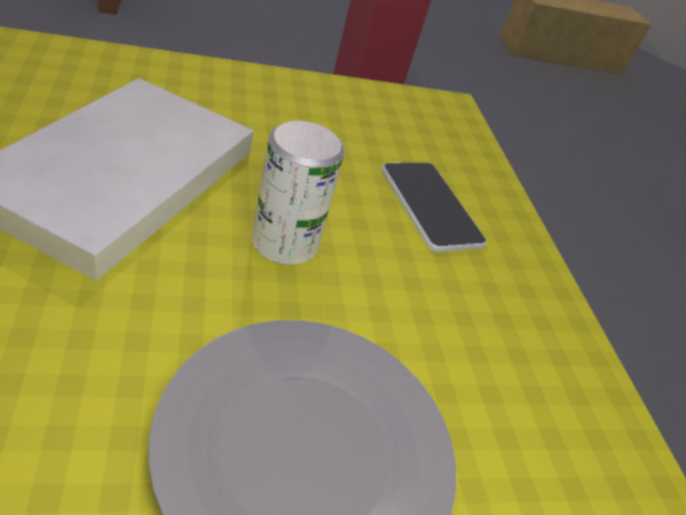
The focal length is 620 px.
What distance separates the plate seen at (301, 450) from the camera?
0.445 m

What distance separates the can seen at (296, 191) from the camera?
0.519 m

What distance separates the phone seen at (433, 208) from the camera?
0.690 m

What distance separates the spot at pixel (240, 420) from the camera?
0.450 m

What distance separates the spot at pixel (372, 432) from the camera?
0.469 m

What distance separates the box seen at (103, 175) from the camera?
0.568 m

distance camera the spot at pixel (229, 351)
0.479 m

